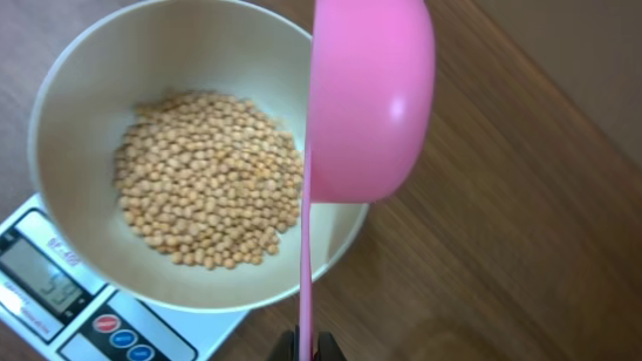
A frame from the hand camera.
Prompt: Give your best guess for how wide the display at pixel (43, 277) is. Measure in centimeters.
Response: Something like 1.9cm.

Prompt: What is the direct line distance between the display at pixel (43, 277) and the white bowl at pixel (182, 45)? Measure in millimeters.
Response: Approximately 166mm.

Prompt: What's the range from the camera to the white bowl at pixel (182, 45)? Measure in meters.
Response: Roughly 0.226m from the viewpoint.

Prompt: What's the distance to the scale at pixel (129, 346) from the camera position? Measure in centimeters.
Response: It's 23.8cm away.

